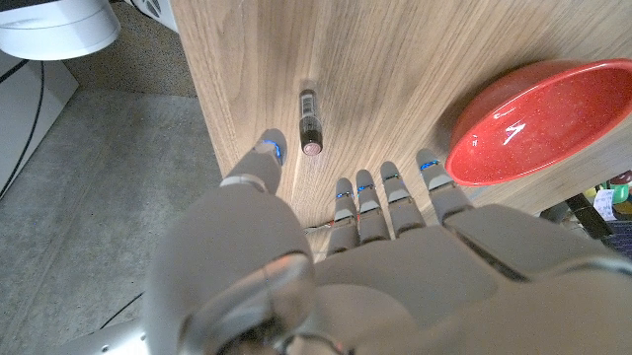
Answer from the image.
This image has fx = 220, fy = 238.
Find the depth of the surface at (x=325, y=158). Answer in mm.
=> Approximately 312mm.
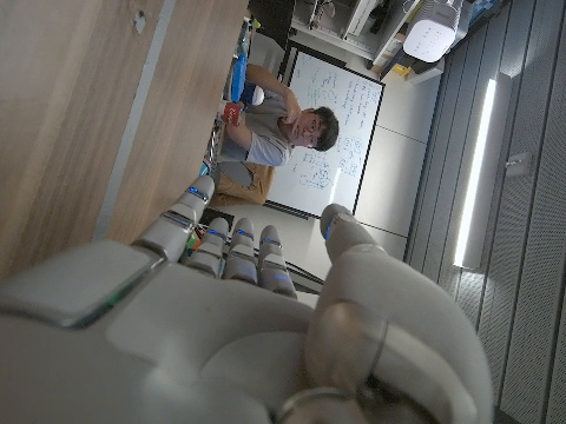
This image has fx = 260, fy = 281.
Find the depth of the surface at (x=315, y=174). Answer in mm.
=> Approximately 2062mm.
